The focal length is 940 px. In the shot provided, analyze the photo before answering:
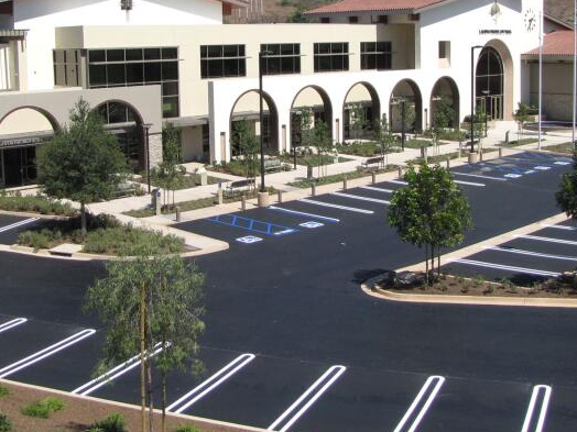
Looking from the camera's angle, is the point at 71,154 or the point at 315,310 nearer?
the point at 315,310

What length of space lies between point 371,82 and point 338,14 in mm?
8762

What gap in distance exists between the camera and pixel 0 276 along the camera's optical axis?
27.7 metres

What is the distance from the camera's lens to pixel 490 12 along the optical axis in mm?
61445

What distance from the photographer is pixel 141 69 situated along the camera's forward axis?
45.9m

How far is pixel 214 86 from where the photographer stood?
151 feet

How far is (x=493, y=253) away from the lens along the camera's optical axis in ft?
98.4

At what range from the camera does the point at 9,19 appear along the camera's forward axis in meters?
43.8

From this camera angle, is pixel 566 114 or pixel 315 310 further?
pixel 566 114

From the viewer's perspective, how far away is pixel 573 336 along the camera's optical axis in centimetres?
2189

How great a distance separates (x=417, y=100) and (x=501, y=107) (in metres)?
9.63

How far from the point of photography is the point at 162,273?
48.4ft

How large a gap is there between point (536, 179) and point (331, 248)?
52.6ft

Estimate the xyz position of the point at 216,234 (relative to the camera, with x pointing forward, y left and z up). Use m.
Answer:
(32.98, 2.53, -0.65)

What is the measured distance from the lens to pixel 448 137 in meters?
55.9

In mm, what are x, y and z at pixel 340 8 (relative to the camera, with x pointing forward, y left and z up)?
(61678, -3443, 13705)

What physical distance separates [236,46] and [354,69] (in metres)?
9.55

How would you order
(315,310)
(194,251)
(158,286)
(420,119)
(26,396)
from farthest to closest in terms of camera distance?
(420,119)
(194,251)
(315,310)
(26,396)
(158,286)

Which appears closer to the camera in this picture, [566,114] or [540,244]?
[540,244]

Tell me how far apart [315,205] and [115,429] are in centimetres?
2287

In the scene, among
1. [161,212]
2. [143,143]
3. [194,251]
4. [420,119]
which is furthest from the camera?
[420,119]

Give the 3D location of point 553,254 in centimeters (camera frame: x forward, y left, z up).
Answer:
(2984, -834, -121)

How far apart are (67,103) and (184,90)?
827 centimetres
